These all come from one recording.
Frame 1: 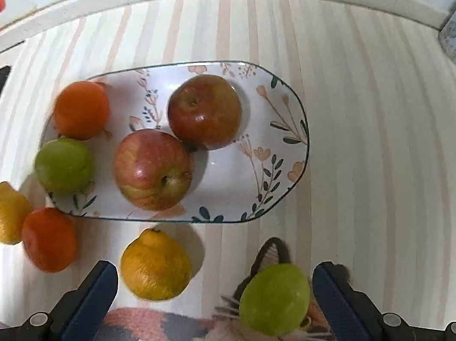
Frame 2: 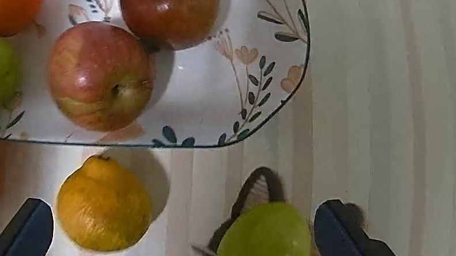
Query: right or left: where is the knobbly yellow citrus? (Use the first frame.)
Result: left
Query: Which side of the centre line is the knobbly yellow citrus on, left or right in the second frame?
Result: left
